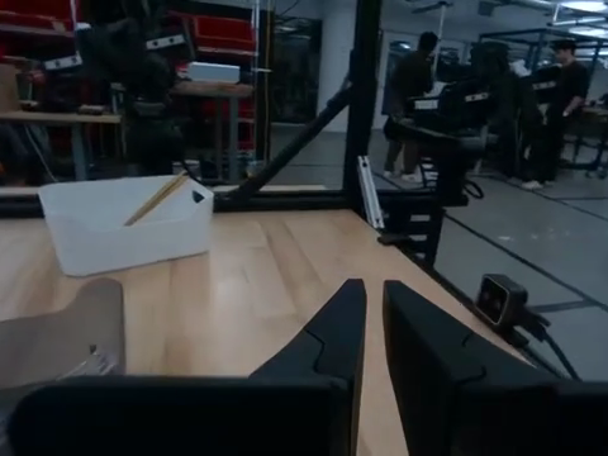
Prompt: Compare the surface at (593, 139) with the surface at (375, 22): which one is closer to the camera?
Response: the surface at (375, 22)

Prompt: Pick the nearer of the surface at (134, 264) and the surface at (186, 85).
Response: the surface at (134, 264)

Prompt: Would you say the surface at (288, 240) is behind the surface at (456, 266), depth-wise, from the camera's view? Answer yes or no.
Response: no

